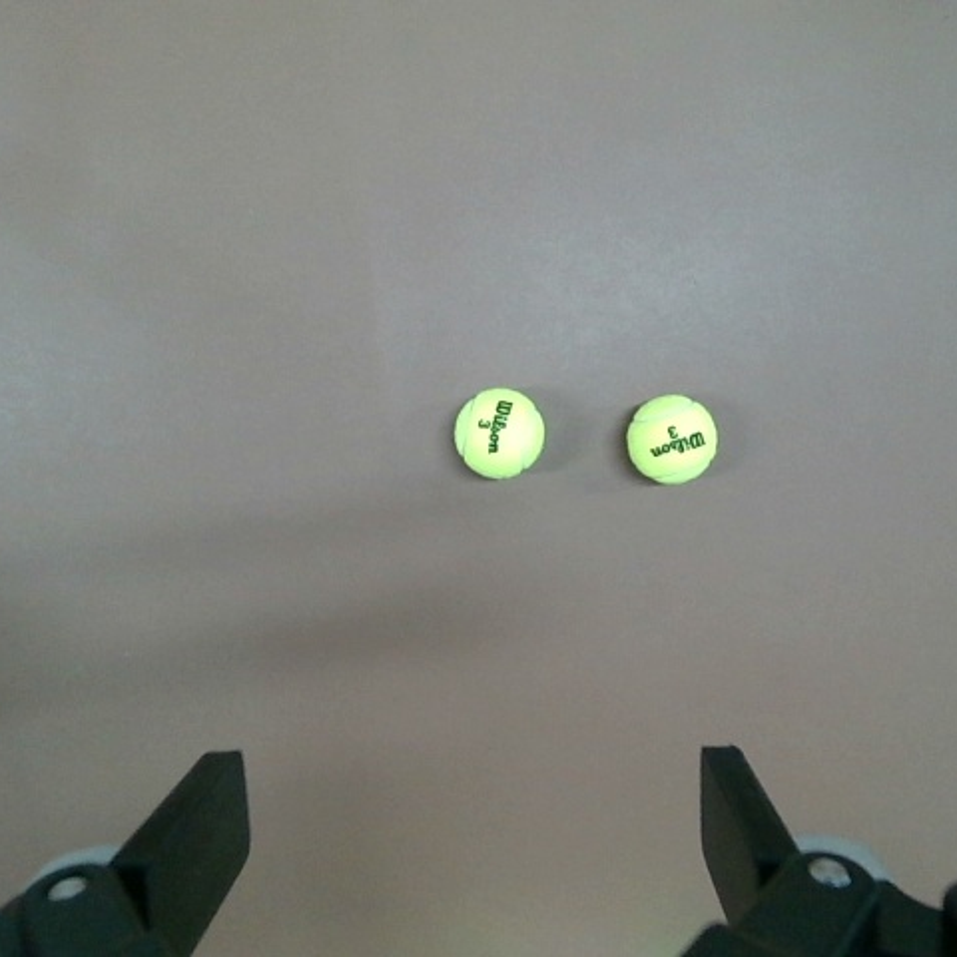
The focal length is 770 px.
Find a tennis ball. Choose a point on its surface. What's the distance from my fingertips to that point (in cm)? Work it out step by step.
Where the fingertips would meet: pixel (474, 762), depth ≈ 16.4 cm
Tennis ball: pixel (501, 429), depth ≈ 56.7 cm
Ahead = object depth - fingertip depth = 56.7 - 16.4 = 40.3 cm
Right of the fingertips ≈ -0.6 cm
Down from the fingertips ≈ -9.8 cm
Distance = √(ahead² + right² + down²) = √(40.3² + (-0.6)² + (-9.8)²) = 41.5 cm
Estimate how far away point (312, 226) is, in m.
0.603
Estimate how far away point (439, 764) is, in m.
0.666
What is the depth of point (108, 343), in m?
0.612
